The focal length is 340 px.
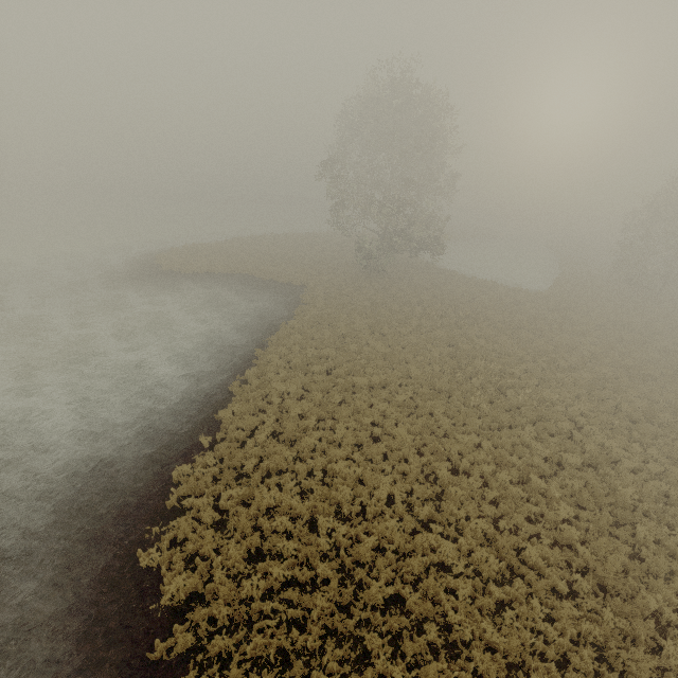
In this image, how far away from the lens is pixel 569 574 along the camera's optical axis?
9.96 meters

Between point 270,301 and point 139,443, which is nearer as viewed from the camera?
point 139,443

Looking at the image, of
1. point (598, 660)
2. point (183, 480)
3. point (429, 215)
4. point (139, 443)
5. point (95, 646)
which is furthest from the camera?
point (429, 215)

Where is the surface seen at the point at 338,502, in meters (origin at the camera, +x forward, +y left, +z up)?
(11.63, 0.02, -5.62)

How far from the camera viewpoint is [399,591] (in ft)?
30.5

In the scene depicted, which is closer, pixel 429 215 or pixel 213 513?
pixel 213 513

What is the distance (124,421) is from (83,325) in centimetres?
1116

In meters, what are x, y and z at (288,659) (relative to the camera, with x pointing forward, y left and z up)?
(7.90, 1.17, -7.47)

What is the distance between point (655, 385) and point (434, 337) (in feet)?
42.2

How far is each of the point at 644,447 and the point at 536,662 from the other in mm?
12148

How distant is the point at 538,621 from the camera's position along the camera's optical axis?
901 centimetres

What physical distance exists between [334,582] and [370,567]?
4.41 ft

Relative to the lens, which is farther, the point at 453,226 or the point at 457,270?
the point at 453,226

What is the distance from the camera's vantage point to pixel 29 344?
63.2 feet

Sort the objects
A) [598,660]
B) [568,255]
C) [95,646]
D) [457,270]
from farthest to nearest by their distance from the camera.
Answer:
[568,255], [457,270], [598,660], [95,646]

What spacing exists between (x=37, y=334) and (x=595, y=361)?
114 feet

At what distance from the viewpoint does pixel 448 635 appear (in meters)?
8.58

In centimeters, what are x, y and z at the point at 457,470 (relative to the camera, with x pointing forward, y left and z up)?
(1338, -466, -521)

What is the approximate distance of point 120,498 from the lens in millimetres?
11195

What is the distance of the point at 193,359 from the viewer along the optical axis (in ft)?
62.7
